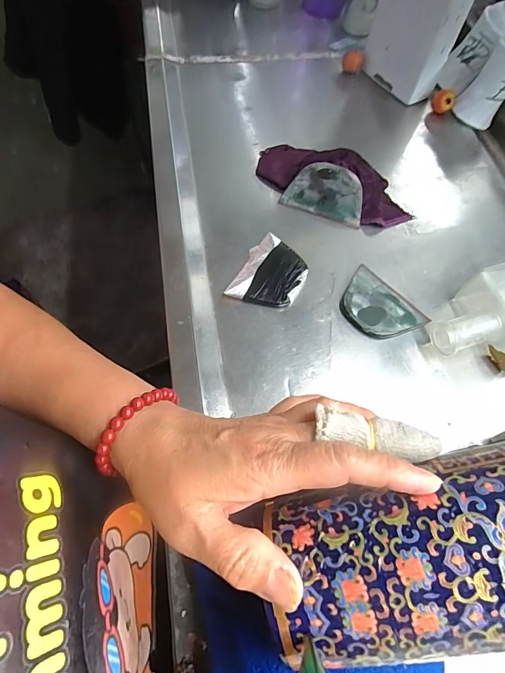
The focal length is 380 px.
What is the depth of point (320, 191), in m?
0.416
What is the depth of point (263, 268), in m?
0.369
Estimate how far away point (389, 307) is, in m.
0.360
